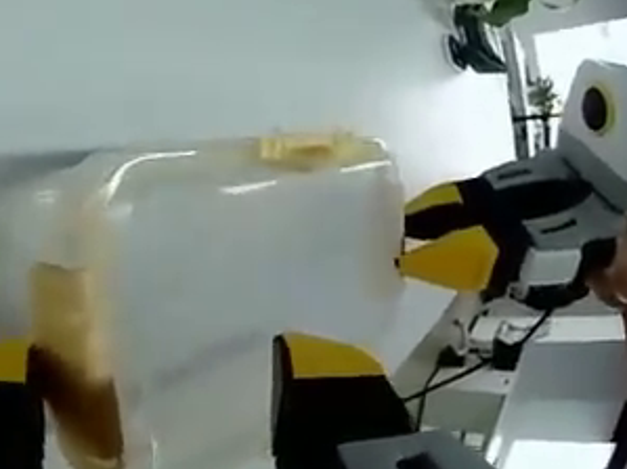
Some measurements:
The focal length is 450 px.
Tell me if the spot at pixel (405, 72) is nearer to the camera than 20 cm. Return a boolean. false
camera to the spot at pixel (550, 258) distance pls The camera is 21.2 cm from the spot at pixel (550, 258).
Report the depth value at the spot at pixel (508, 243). That's 21.5 cm.
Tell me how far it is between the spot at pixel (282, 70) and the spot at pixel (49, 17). Somewhere around 15.1 cm.
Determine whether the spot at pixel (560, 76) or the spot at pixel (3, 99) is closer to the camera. That's the spot at pixel (3, 99).
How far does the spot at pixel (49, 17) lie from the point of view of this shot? The camera is 13.2 cm from the spot at pixel (49, 17).
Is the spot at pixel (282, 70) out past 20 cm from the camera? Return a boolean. true
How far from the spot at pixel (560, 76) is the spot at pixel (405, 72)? approx 441.9 cm
